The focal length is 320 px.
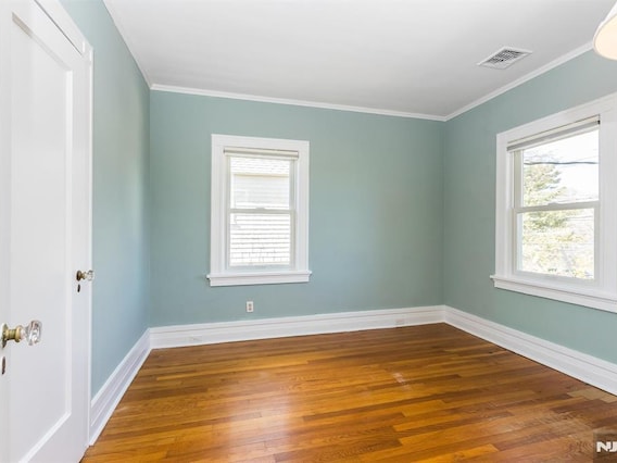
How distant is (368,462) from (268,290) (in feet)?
6.76

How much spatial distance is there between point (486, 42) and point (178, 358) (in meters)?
3.60

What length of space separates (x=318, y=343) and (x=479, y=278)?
6.16 ft

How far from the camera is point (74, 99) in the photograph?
59.9 inches

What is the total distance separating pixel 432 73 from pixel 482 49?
47cm

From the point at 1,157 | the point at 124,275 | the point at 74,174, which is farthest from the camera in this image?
the point at 124,275

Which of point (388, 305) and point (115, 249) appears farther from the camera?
point (388, 305)

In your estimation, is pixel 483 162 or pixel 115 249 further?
pixel 483 162

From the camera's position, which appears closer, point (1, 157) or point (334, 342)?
point (1, 157)

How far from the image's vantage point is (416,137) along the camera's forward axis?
3.92 metres

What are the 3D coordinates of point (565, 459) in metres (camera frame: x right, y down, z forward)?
(1.31, 1.16, 1.62)

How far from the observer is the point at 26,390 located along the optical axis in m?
1.20

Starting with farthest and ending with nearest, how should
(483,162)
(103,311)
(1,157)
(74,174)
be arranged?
(483,162) → (103,311) → (74,174) → (1,157)

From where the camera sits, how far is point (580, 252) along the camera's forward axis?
2.54m

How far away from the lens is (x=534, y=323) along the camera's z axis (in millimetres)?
2844

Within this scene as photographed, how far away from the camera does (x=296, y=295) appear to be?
3549 mm

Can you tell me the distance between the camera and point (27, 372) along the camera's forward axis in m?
1.20

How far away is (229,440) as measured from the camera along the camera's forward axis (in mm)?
1793

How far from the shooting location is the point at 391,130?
12.6ft

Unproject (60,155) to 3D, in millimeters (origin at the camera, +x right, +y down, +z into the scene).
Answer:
(-1069, -326, 1424)

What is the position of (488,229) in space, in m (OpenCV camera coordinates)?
(1.89, -0.02, 3.37)

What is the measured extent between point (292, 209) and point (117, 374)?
2131 mm

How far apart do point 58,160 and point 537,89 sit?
350 cm
